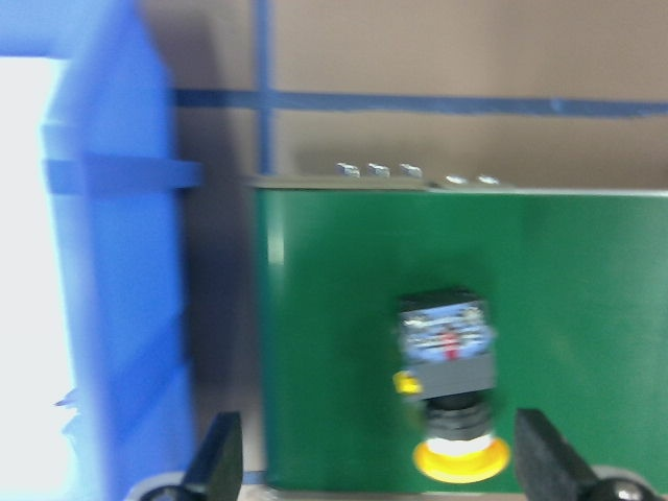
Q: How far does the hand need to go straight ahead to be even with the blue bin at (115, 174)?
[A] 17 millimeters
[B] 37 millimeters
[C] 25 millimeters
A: [B] 37 millimeters
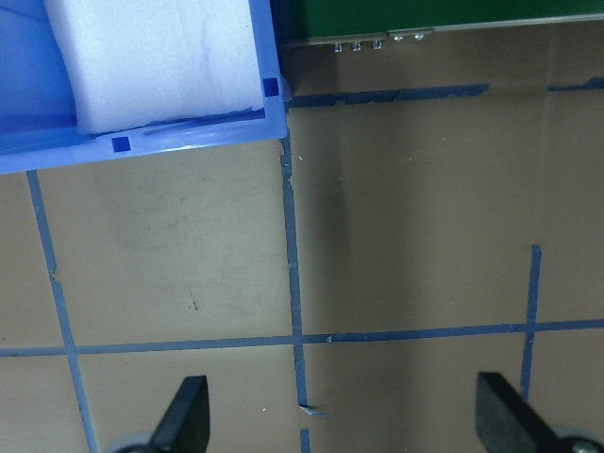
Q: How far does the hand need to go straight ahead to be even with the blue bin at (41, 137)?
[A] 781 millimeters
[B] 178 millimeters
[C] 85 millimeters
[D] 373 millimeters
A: [B] 178 millimeters
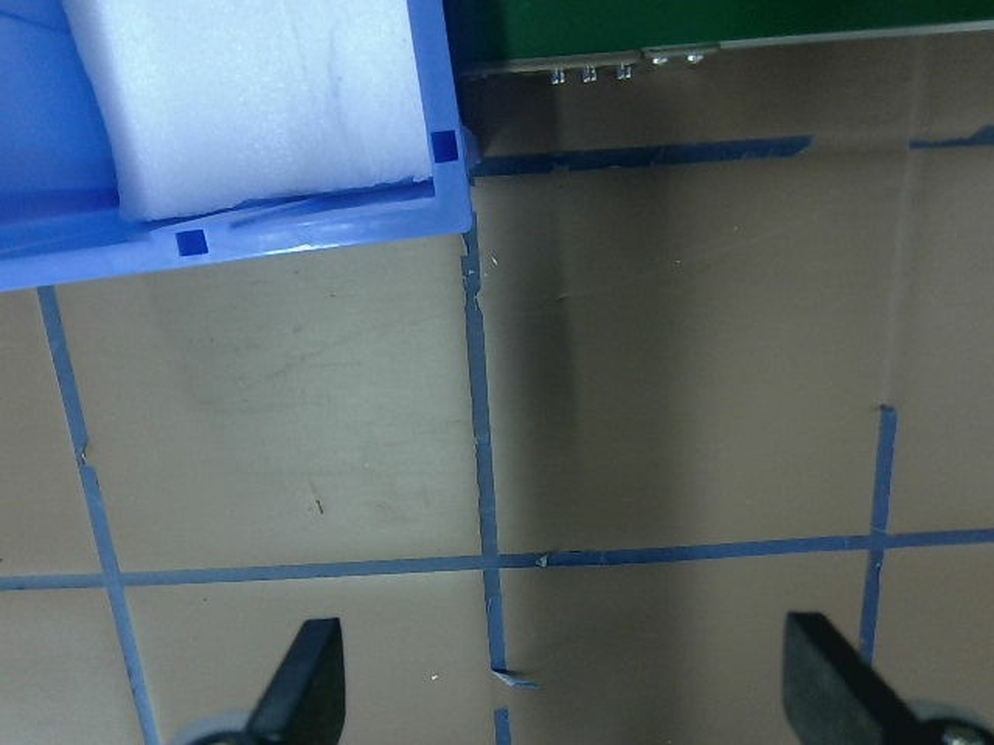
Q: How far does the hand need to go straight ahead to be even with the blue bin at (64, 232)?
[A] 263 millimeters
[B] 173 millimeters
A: [B] 173 millimeters
